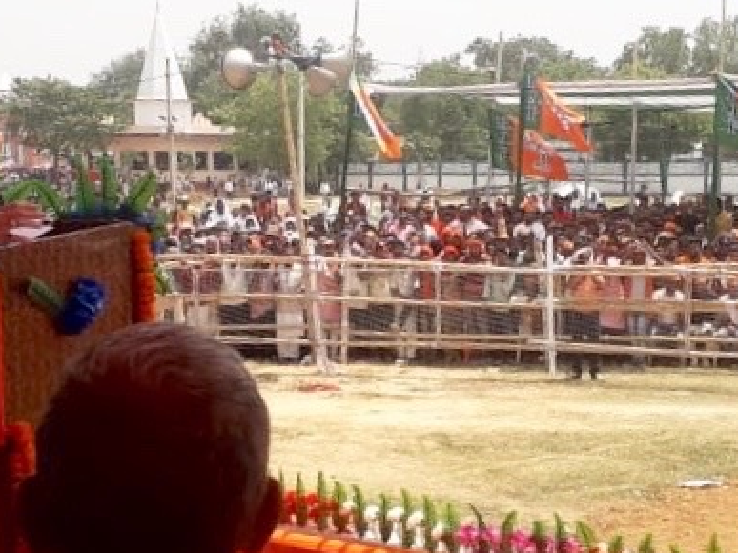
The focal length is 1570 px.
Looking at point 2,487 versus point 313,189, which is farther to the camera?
point 313,189

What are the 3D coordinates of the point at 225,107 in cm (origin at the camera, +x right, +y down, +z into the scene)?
(-209, -248, 2345)

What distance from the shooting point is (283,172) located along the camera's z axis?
2796 centimetres

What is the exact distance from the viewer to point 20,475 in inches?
109

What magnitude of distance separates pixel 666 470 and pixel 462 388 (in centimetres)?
368

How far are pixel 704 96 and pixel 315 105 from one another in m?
13.0

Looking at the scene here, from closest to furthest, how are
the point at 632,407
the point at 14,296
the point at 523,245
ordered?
the point at 14,296 < the point at 632,407 < the point at 523,245

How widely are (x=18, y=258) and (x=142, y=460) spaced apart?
1.62m

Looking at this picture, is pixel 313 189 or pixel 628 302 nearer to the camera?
pixel 628 302

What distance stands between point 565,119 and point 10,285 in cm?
1263

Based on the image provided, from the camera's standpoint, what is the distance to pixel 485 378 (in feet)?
39.1

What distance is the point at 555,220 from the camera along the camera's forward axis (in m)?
18.6

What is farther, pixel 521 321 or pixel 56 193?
pixel 521 321

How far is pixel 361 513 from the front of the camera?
15.5 ft

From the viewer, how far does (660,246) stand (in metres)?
14.8

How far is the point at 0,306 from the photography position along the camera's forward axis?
8.93 feet

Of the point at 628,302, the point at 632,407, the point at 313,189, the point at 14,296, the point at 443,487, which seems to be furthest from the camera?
the point at 313,189

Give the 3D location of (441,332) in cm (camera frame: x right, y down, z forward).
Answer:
(60, 46, 1290)

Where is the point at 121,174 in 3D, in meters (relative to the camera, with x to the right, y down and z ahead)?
(-0.51, -0.21, 3.34)

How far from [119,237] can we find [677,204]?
62.4ft

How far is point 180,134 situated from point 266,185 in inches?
429

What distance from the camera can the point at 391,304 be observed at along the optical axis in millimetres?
12798

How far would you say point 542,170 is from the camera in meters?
16.3
